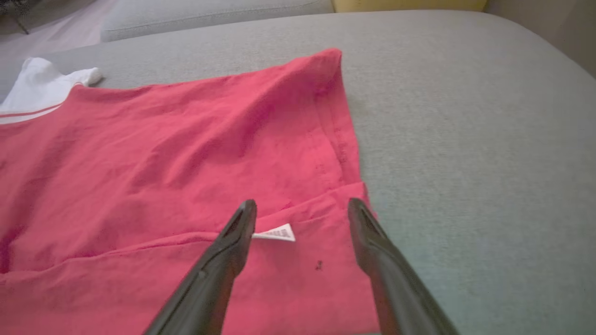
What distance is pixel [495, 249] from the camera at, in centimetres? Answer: 15.4 centimetres
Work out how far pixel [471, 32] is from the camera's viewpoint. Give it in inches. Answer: 11.9 inches
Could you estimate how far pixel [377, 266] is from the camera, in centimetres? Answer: 7.4 centimetres
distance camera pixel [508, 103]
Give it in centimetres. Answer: 21.8 centimetres
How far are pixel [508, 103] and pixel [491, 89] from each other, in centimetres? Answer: 2.3 centimetres
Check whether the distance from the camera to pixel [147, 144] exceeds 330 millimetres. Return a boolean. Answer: false
